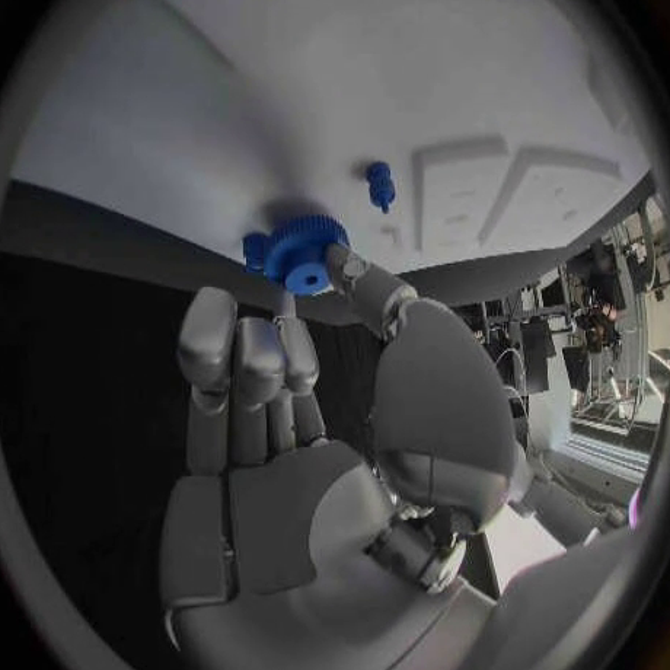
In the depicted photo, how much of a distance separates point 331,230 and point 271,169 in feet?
0.150

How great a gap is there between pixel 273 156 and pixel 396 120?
5.9 centimetres

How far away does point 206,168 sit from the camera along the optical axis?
7.1 centimetres

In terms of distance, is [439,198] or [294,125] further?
[439,198]

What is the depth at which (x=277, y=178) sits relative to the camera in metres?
0.090

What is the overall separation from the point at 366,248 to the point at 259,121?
13.4cm

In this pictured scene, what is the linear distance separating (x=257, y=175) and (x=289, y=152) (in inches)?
0.84

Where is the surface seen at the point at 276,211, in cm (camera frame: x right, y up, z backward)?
(-3.9, 6.5, -11.6)

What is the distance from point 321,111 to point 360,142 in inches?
0.92

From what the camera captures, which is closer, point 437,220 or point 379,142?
point 379,142

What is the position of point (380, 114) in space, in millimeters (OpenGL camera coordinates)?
(20, 74, -61)

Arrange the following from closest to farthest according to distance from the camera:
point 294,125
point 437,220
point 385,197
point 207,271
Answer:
1. point 294,125
2. point 385,197
3. point 437,220
4. point 207,271

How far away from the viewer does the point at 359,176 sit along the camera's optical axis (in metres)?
0.096

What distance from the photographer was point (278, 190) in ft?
0.322

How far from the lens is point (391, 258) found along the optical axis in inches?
8.03

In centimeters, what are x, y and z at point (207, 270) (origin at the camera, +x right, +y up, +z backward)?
(-14.0, 5.7, -18.3)

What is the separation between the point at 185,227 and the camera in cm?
10.7

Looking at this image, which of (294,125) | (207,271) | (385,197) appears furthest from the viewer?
(207,271)

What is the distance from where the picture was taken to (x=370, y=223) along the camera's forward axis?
5.54 inches

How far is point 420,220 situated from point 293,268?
0.333 feet

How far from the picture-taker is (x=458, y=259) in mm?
208

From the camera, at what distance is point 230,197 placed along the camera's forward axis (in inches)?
3.71

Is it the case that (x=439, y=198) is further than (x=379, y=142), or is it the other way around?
(x=439, y=198)
